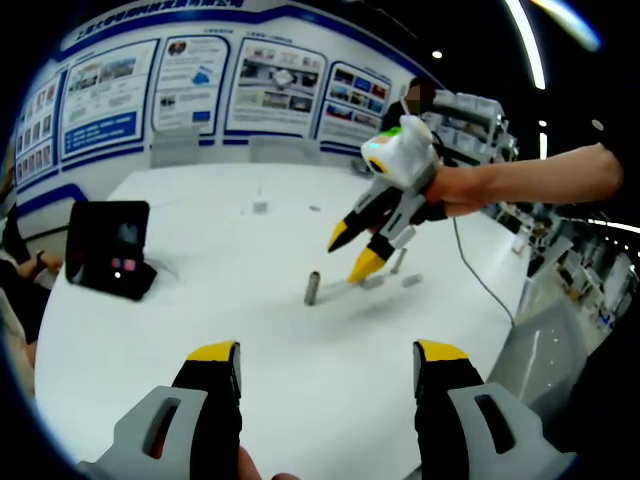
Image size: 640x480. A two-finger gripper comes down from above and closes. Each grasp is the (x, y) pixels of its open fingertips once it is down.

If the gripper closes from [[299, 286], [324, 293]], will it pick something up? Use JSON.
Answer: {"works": true}

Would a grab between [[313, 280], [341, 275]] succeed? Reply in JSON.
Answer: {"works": false, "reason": "finger_hits_object"}

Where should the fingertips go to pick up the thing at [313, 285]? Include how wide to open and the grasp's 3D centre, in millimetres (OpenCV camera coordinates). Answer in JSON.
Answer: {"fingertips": [[299, 287], [324, 293]], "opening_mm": 36, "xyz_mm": [-16, 65, 296]}

